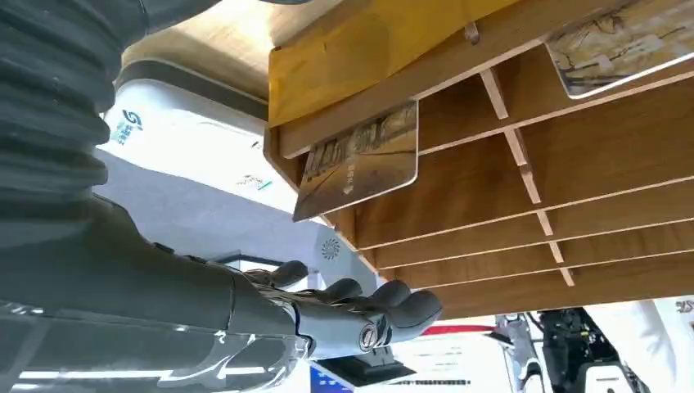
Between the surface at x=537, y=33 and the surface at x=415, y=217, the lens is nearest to the surface at x=537, y=33.
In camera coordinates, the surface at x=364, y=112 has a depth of 5.8 inches.
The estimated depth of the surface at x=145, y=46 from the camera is 7.4 inches.
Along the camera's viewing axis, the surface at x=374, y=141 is 5.4 inches out.
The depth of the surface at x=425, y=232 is 7.6 inches.
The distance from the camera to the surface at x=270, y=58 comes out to 7.5 inches.
